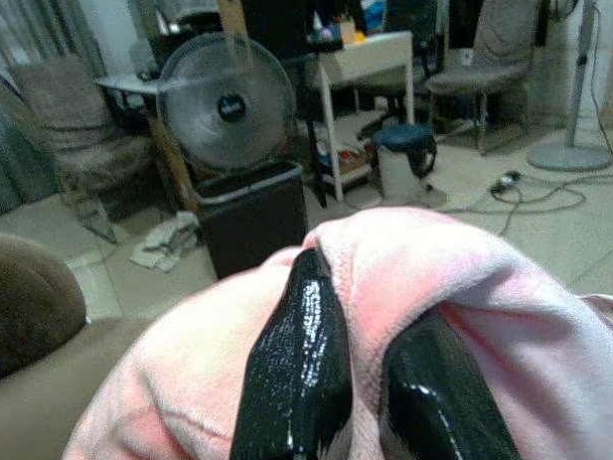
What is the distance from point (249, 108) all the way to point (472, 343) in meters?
1.332

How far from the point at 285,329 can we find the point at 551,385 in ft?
0.190

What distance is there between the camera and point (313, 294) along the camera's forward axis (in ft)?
0.235

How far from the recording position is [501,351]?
0.085 m

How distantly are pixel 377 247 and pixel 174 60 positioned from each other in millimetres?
1339

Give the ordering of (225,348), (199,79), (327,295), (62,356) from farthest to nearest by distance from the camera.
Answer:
1. (199,79)
2. (62,356)
3. (225,348)
4. (327,295)

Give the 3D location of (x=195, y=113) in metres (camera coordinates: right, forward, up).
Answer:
(-0.345, 1.285, 0.365)

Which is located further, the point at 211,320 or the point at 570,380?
the point at 211,320

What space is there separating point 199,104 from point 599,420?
4.371 feet

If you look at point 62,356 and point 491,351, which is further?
point 62,356

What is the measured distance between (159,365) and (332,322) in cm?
6.1

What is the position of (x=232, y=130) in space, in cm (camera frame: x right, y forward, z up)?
(-24.1, 133.2, 32.2)

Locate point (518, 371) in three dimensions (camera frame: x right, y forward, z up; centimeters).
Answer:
(4.4, 8.5, -3.0)

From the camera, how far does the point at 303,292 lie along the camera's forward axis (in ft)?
0.238

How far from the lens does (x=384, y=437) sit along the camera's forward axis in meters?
0.068

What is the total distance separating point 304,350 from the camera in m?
0.064

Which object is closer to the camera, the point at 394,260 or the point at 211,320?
the point at 394,260

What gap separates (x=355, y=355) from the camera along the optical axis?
2.81 inches

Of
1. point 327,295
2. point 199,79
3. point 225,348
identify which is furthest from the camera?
point 199,79

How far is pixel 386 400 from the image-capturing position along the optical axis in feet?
0.214

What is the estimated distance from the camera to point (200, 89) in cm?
127.6

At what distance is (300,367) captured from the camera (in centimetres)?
6.2

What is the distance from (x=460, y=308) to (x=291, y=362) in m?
0.037
